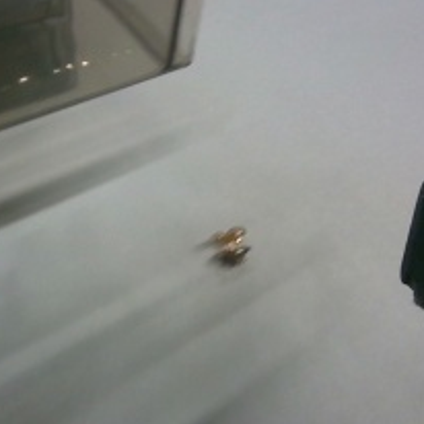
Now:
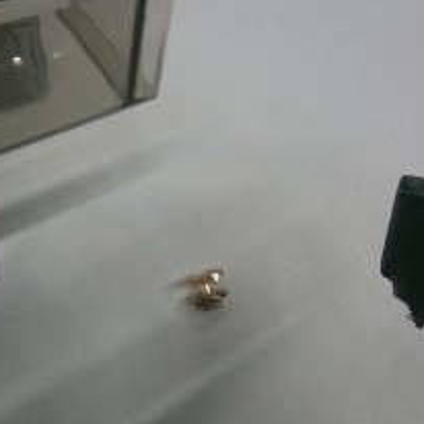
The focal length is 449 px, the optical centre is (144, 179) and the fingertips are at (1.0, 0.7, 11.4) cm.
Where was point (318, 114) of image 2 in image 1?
[324, 103]
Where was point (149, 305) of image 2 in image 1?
[179, 262]
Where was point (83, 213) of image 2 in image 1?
[113, 187]
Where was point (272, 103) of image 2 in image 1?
[283, 92]
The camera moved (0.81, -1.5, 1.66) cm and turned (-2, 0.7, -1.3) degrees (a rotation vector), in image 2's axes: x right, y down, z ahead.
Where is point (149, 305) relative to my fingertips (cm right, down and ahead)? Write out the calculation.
Same point in image 1: (179, 262)
Lens distortion: small
With the camera's turn undone = (179, 262) rotated by (2, -0.7, 1.3) degrees = (172, 247)
Disparity in y = 247 - 305 = -58 px
Pixels from centre = 247 - 179 = 68 px
Depth = (focal length × move down - pixels from centre × move ahead) / disparity = (449 × (-1.5) - 68 × 1.66) / (-58) = (-673.5 - 112.88) / (-58) = -786.38 / (-58) = 13.6 cm
Right of the camera = (x - centre x) × depth / focal length = (149 - 144) × 13.6 / 449 = 0.2 cm
Down from the camera = (y - centre y) × depth / focal length = (305 - 179) × 13.6 / 449 = 3.8 cm
Offset = (right, down, depth) - fingertips = (0.2, 3.8, 13.6) - (1.0, 0.7, 11.4) = (-0.8, 3.1, 2.2) cm
Is that point where the fingertips would close? no
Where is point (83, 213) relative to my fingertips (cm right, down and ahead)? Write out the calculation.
Same point in image 1: (113, 187)
Lens distortion: small
With the camera's turn undone = (113, 187) rotated by (2, -0.7, 1.3) degrees = (107, 171)
Disparity in y = 171 - 213 = -42 px
Pixels from centre = 171 - 179 = -8 px
Depth = (focal length × move down - pixels from centre × move ahead) / disparity = (449 × (-1.5) - (-8) × 1.66) / (-42) = (-673.5 - (-13.28)) / (-42) = -660.22 / (-42) = 15.7 cm
Right of the camera = (x - centre x) × depth / focal length = (83 - 144) × 15.7 / 449 = -2.1 cm
Down from the camera = (y - centre y) × depth / focal length = (213 - 179) × 15.7 / 449 = 1.2 cm
Offset = (right, down, depth) - fingertips = (-2.1, 1.2, 15.7) - (1.0, 0.7, 11.4) = (-3.1, 0.5, 4.3) cm
Is that point where the fingertips would close? no
